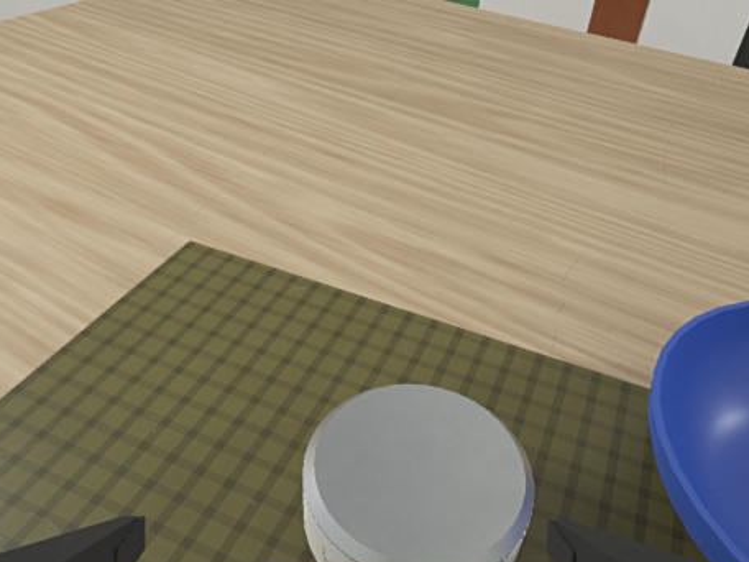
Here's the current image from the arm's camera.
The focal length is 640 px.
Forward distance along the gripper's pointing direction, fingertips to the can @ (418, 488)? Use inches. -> Approx. 3.3in.
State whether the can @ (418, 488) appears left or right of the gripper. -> Right.
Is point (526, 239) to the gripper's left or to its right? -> Right.
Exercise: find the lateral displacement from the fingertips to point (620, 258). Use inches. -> 6.7in to the right.
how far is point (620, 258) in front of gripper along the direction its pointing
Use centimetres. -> Approx. 26.4cm.
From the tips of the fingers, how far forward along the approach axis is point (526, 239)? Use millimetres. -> Approx. 278mm.
